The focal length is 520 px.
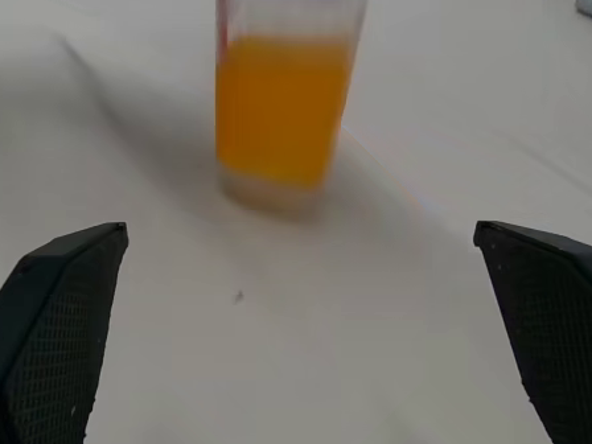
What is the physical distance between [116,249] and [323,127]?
154 mm

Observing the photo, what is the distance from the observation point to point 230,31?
20.5cm

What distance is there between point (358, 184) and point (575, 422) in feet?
0.710

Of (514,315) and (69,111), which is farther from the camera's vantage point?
(69,111)

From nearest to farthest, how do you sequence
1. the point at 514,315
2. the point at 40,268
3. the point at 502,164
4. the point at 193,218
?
the point at 40,268, the point at 514,315, the point at 193,218, the point at 502,164

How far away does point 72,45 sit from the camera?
0.351 metres

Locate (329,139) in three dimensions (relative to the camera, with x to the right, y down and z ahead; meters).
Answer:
(0.015, -0.039, 0.245)

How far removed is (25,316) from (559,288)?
0.075 metres

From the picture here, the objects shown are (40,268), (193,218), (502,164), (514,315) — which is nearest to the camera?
(40,268)

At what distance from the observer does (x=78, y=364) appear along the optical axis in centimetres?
7.4

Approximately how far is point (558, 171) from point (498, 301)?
268 mm

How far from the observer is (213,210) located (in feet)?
0.836

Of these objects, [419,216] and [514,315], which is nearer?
[514,315]

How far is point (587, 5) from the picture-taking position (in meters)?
0.542

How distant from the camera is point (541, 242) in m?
0.088

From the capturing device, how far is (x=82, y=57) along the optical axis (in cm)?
34.3

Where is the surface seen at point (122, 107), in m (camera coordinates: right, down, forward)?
(-0.106, -0.070, 0.306)

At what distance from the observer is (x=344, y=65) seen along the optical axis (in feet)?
0.717

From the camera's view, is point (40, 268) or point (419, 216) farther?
point (419, 216)

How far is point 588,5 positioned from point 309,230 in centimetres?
46.5

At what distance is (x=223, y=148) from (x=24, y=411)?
19.6 cm

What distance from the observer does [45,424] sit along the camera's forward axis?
0.210 feet

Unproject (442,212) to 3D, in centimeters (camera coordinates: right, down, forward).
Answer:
(7.7, -0.6, 28.4)
